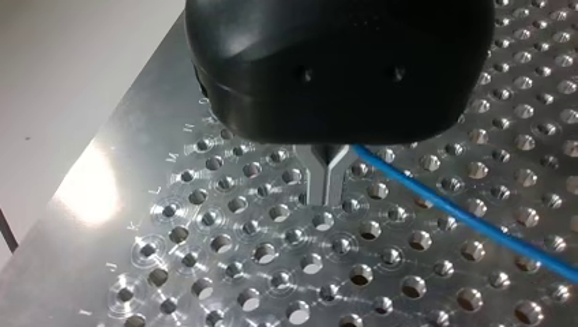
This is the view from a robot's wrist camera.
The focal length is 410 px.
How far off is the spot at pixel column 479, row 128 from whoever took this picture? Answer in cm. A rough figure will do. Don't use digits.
twenty centimetres

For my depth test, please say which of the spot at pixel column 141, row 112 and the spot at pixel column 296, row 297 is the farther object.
the spot at pixel column 141, row 112

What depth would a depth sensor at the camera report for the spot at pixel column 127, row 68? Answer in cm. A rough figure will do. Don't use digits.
twenty-nine centimetres

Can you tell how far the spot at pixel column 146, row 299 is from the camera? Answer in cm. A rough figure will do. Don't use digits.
seventeen centimetres

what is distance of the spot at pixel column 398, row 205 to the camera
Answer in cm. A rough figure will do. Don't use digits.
eighteen centimetres

